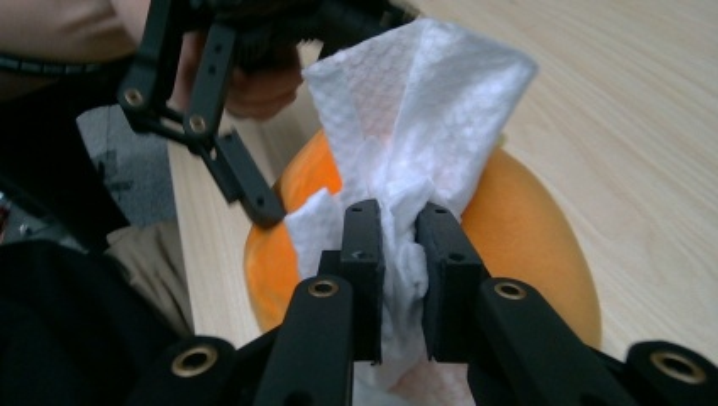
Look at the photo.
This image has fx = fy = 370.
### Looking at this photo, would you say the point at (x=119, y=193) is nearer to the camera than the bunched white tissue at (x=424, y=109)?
No

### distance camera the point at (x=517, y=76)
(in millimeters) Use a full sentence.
The estimated depth of the point at (x=517, y=76) from the camera is 108 millimeters.

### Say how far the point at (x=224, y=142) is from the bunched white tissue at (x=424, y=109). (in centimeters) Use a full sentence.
The distance of the point at (x=224, y=142) from the bunched white tissue at (x=424, y=109) is about 7.8 centimeters.

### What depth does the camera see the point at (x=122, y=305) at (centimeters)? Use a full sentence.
From where the picture was taken, the point at (x=122, y=305) is about 29.3 centimeters away.

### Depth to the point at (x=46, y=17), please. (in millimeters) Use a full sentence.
The camera sees the point at (x=46, y=17) at a depth of 221 millimeters.

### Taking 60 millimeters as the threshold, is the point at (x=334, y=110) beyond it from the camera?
Yes

